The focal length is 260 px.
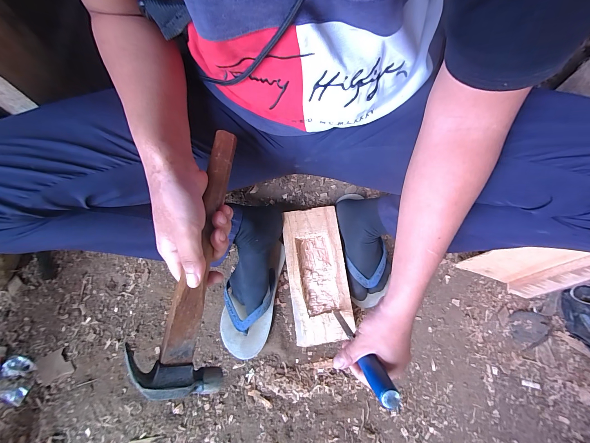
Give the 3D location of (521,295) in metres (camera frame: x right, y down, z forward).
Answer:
(0.486, 0.159, 0.556)

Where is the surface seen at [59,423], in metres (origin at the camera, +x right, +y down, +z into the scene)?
(-0.436, 0.375, 0.482)

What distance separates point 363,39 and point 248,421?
637mm

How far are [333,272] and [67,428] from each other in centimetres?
57.6

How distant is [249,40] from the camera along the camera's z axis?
0.227m

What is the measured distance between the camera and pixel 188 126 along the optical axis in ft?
0.983

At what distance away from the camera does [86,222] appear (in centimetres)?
30.3

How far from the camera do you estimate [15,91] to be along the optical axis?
305 millimetres

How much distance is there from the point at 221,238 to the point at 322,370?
40.7 centimetres

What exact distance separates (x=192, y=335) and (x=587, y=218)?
1.304 ft

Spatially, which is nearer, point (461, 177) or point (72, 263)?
point (461, 177)

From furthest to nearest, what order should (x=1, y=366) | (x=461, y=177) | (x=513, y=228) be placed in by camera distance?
(x=1, y=366) > (x=513, y=228) > (x=461, y=177)

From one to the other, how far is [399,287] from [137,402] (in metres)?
0.545

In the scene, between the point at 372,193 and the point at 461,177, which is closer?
the point at 461,177

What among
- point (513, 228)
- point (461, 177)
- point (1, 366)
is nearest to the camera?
point (461, 177)

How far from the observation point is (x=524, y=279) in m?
0.526

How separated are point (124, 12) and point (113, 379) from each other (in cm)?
60.9

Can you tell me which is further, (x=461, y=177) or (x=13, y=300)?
(x=13, y=300)

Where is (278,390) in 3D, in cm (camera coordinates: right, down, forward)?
(-3.2, 33.6, 51.8)

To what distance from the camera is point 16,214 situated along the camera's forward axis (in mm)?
258

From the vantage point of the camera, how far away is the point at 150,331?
1.758 ft

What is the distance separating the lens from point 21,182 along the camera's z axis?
0.251 m

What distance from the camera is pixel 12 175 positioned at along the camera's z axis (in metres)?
0.247
